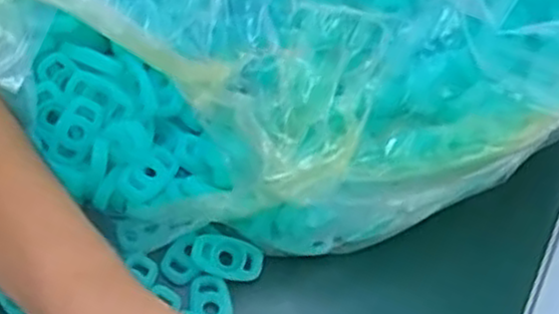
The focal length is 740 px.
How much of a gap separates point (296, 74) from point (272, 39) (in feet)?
0.052

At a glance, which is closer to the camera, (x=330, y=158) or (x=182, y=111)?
(x=330, y=158)

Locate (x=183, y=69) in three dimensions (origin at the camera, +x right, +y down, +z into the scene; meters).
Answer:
(-0.036, -0.032, 0.279)

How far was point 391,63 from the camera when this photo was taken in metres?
0.294

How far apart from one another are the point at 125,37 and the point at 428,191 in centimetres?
13.6

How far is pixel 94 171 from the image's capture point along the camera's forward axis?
1.075 feet

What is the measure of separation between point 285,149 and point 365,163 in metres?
0.032

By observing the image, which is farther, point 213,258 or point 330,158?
point 213,258

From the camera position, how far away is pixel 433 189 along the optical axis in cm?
31.5

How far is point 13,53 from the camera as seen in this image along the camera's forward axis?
316 mm

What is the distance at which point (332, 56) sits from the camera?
0.284 meters

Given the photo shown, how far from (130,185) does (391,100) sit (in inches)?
4.50

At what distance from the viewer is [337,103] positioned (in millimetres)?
290

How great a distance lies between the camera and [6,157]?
28.3 cm

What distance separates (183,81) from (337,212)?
8.2 cm

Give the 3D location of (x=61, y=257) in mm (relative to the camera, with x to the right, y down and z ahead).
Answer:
(-76, 35, 251)

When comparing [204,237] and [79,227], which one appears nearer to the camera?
[79,227]

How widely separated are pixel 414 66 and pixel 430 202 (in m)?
0.060

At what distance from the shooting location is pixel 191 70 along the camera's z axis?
278 mm

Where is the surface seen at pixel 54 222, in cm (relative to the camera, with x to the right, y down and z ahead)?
(-8.3, 2.4, 26.5)

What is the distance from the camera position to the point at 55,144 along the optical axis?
1.080 ft
